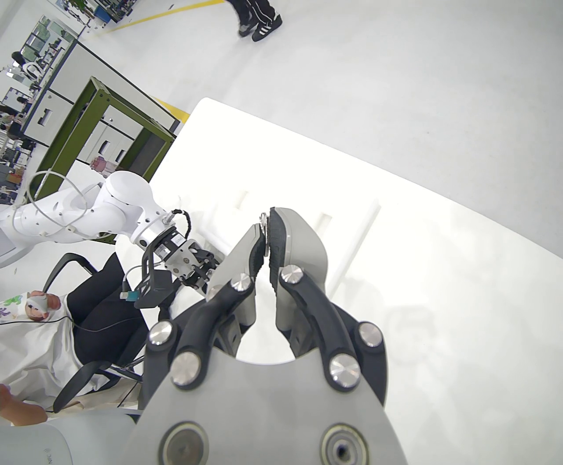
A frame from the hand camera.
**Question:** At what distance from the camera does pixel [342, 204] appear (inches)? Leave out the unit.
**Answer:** 12.8

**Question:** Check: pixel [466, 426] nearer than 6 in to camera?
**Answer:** No.

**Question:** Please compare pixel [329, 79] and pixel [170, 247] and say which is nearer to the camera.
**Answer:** pixel [170, 247]

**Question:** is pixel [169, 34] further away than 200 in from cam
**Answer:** No.

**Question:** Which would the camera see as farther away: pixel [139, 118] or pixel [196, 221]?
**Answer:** pixel [139, 118]

